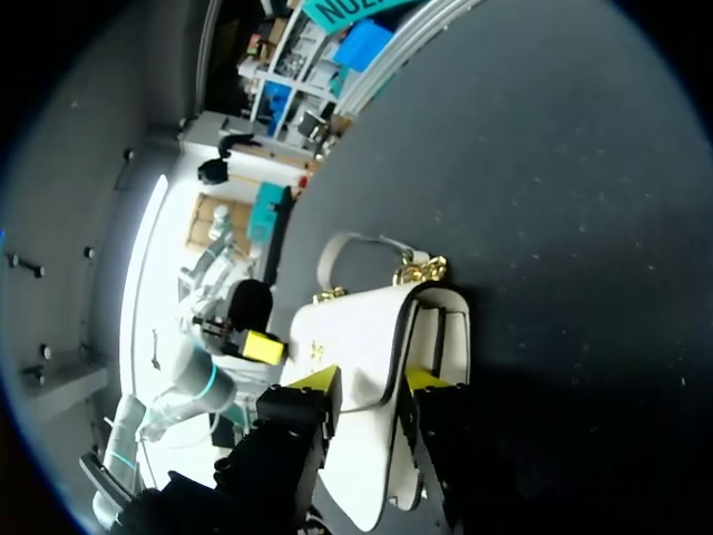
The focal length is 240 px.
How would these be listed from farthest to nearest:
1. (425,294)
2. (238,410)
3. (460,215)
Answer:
(238,410) > (460,215) > (425,294)

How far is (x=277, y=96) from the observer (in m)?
2.154

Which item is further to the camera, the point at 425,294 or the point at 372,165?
the point at 372,165

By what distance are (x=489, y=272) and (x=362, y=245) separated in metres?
0.154

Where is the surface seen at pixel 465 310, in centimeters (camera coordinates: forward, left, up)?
(11.4, -5.0, -1.7)

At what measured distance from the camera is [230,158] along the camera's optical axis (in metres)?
2.741

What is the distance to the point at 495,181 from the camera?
116mm

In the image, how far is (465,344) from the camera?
0.109m

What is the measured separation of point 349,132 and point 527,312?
47.0cm

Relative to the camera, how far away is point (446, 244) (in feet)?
0.471

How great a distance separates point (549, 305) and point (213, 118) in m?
4.449

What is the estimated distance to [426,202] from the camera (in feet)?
0.554

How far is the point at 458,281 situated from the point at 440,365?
50 mm

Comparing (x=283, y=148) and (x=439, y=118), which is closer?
(x=439, y=118)

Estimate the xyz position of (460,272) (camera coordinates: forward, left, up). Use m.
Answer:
(0.129, -0.053, 0.003)

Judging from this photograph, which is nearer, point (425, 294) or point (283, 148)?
point (425, 294)

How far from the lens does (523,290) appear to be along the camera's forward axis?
93 millimetres

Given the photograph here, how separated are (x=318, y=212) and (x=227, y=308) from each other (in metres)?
0.256

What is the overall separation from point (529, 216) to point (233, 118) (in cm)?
427.6

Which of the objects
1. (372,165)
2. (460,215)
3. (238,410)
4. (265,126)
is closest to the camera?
(460,215)

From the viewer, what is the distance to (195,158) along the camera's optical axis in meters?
2.608

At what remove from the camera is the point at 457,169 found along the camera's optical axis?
0.474 feet

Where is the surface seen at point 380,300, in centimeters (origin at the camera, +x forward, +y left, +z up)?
(12.1, -0.6, -1.2)
